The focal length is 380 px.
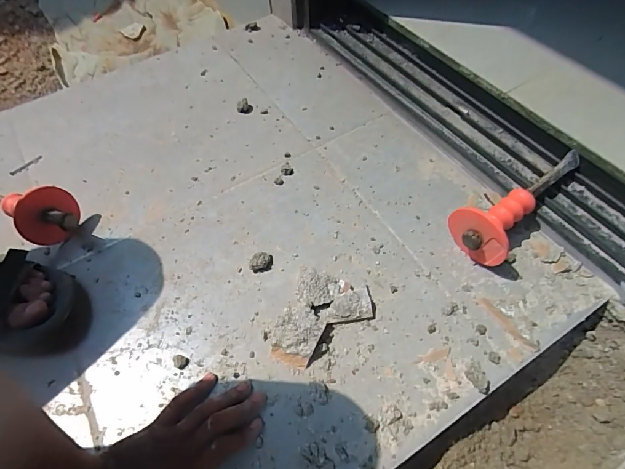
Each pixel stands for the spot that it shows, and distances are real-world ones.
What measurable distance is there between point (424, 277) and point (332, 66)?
0.47 metres

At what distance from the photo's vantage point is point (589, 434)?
16.92 inches

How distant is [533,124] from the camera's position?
55.6 centimetres

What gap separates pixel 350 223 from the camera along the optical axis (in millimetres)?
515

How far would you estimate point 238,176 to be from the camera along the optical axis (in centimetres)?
57.1

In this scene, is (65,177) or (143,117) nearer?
(65,177)

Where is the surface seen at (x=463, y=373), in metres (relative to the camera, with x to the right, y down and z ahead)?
(0.160, 0.148, 0.398)

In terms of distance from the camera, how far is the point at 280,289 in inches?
18.26

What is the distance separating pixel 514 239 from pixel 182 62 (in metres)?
0.67

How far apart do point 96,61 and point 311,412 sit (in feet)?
3.85

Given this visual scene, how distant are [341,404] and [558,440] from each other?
261 mm

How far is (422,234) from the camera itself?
1.646 feet

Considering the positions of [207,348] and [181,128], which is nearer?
[207,348]

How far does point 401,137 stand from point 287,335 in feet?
1.22

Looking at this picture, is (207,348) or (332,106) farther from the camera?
(332,106)

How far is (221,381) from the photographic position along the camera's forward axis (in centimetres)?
40.6

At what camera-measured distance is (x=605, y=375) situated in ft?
1.49

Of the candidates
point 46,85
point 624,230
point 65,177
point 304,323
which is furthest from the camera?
point 46,85

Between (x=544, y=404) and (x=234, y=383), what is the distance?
1.205 feet

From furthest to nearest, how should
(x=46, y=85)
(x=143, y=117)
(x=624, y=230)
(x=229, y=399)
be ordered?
(x=46, y=85)
(x=143, y=117)
(x=624, y=230)
(x=229, y=399)

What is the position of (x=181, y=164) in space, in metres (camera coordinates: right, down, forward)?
(-0.204, -0.109, 0.588)

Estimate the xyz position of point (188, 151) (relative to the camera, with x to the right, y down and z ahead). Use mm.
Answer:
(-200, -134, 607)

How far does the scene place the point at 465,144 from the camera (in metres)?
0.56
